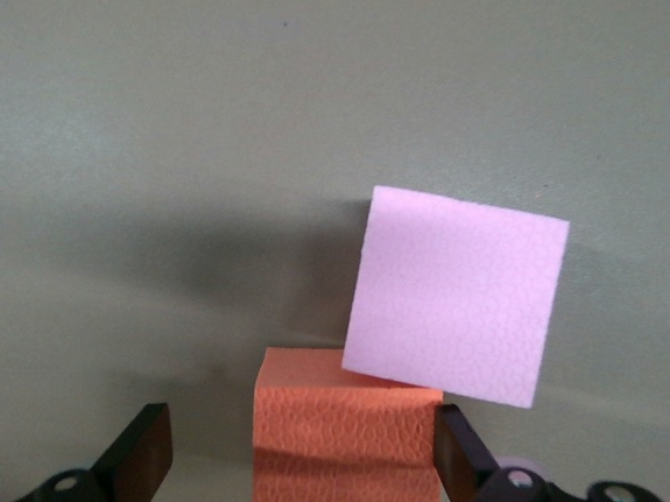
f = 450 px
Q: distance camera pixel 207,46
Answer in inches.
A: Somewhere near 8.0 inches.
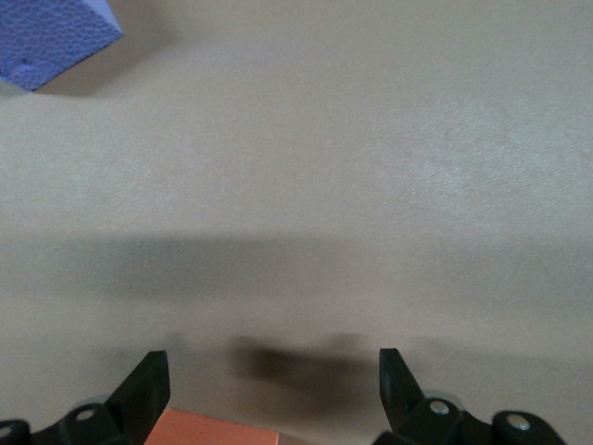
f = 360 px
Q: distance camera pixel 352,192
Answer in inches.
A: Somewhere near 6.9 inches.
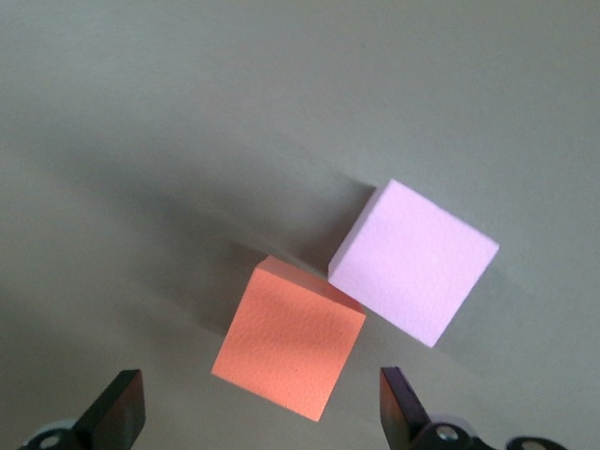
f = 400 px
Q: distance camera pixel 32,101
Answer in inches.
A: Somewhere near 10.3 inches.
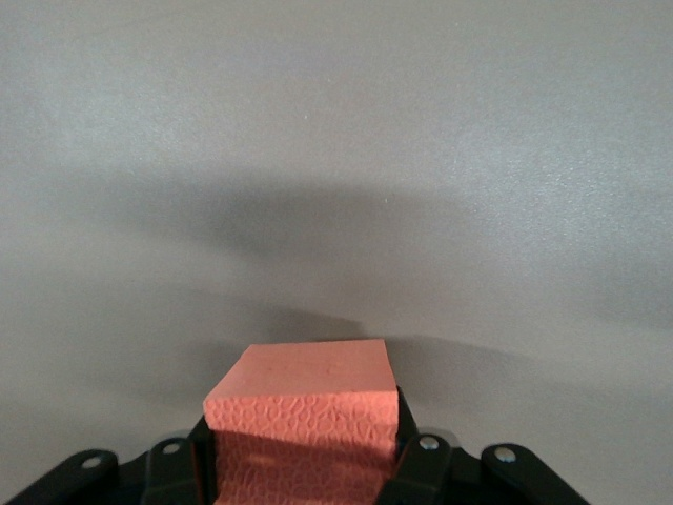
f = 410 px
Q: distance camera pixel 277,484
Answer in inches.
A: Somewhere near 4.8 inches.
